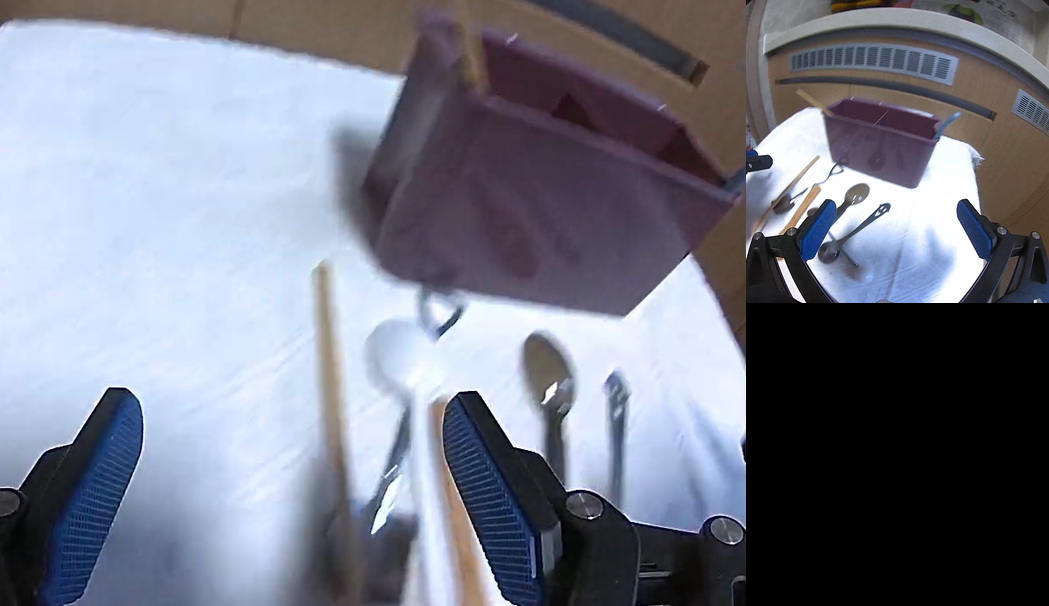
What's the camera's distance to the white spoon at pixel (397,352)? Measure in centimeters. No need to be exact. 23 centimeters.
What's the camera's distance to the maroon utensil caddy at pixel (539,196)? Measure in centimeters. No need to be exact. 22 centimeters.
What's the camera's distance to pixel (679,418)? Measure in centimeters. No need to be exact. 28 centimeters.
